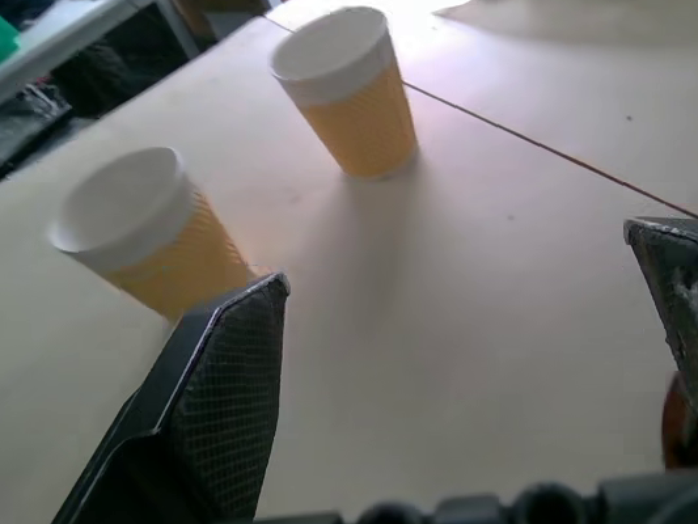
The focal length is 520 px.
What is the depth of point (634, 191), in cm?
26.8
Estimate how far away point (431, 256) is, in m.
0.279
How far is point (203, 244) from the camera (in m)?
0.266
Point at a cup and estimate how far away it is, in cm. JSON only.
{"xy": [337, 67], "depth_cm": 27.5}
